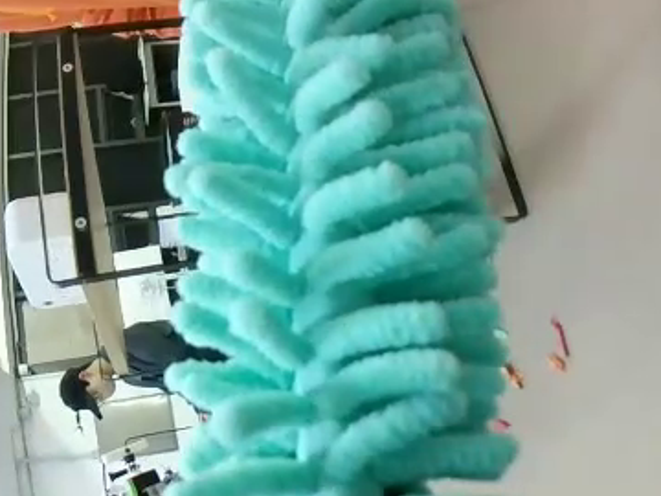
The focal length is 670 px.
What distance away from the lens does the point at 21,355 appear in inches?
235.27

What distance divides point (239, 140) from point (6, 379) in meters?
6.477

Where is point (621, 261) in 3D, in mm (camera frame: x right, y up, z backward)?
(195, -7, -414)

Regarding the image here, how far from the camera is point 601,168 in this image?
421mm

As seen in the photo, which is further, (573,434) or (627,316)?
(573,434)

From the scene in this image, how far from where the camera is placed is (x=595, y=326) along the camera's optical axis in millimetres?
447

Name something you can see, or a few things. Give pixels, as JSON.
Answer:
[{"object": "duster", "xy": [325, 206]}]

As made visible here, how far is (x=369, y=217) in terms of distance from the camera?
0.364 feet

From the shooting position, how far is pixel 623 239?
41.0cm

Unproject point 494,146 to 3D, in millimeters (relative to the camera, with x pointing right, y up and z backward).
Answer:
(139, 87, -545)

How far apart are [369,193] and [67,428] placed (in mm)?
6514

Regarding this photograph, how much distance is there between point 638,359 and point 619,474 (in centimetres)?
9.3

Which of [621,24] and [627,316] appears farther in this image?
[627,316]

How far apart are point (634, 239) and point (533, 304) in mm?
135

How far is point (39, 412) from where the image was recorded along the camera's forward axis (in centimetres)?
579.9

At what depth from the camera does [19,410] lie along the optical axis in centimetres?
576.1

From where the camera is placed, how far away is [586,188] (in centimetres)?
44.0
